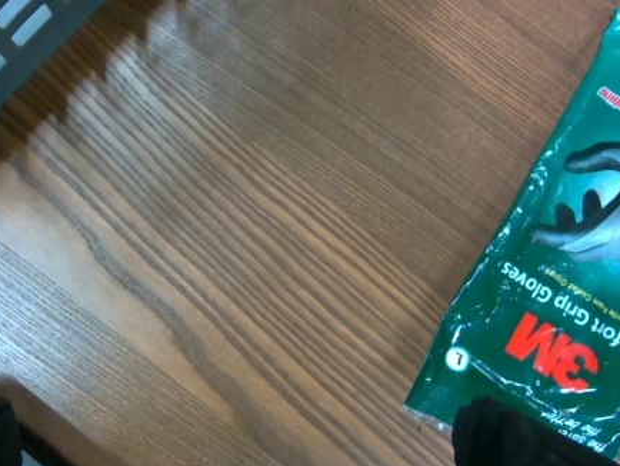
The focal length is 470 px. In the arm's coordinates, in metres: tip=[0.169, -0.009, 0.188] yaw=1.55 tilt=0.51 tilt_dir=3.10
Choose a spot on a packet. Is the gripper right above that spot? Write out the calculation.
Packet: at (565, 322)
Where the gripper would land: (237, 327)
Error right in the image ~ 0.204 m
Error up in the image ~ 0.007 m
Image right, in the arm's axes = (cos(yaw), sin(yaw)) = (cos(1.55), sin(1.55)) = (0.021, 1.000)
Image up, in the arm's axes = (-sin(yaw), cos(yaw)) = (-1.000, 0.021)
Move = error right * image right + error up * image up = 0.204 * (0.021, 1.000) + 0.007 * (-1.000, 0.021) = (-0.003, 0.204) m
Target = tip + move = (0.169, -0.009) + (-0.003, 0.204) = (0.166, 0.195) m
Distance to move = sqrt((-0.003)**2 + 0.204**2) = 0.204 m
Lined up (within 0.02 m)? 0.204 >= 0.02, so no
